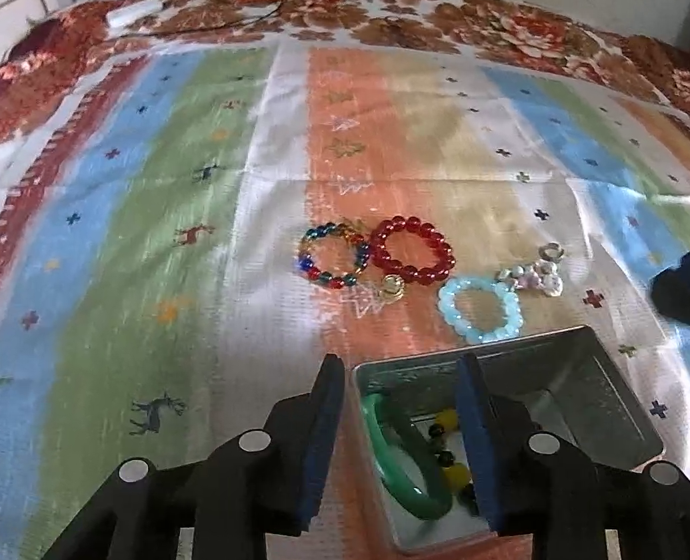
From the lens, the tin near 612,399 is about 187mm away.
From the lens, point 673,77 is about 811mm away.
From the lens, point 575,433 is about 213mm away.
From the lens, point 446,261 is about 331mm away.
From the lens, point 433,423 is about 228mm away.
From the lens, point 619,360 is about 260mm away.
